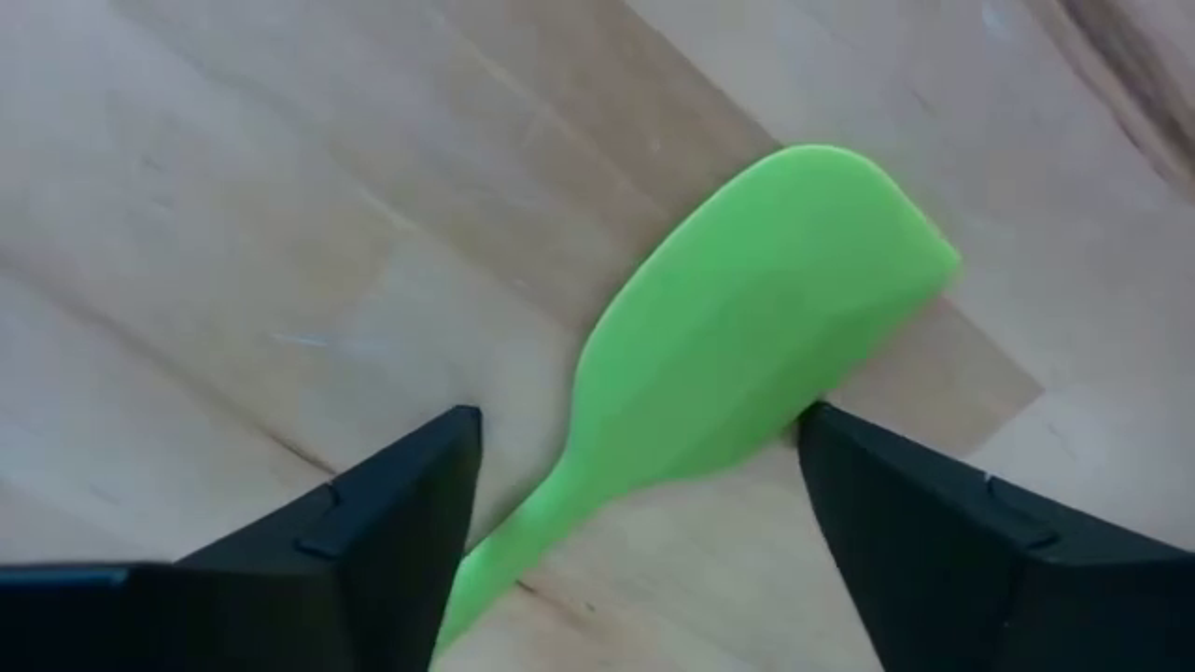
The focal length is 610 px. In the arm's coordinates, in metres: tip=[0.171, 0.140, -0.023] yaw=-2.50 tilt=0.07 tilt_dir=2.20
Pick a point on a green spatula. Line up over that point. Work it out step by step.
Green spatula: pixel (807, 260)
Spot straight below the gripper: (654, 434)
Offset right in the picture ≈ 0.017 m
Offset up in the picture ≈ 0.038 m
Picture right, in the arm's axes = (cos(yaw), sin(yaw)) = (cos(-2.50), sin(-2.50)) = (-0.801, -0.598)
Picture up, in the arm's axes = (-sin(yaw), cos(yaw)) = (0.598, -0.801)
Move = offset right * picture right + offset up * picture up = 0.017 * (-0.801, -0.598) + 0.038 * (0.598, -0.801) = (0.009, -0.041) m
New position = tip + move = (0.171, 0.140) + (0.009, -0.041) = (0.180, 0.099) m
Distance to move = sqrt(0.009^2 + (-0.041)^2) = 0.042 m
Lined up before the move (within 0.02 m)? 0.042 >= 0.02, so no
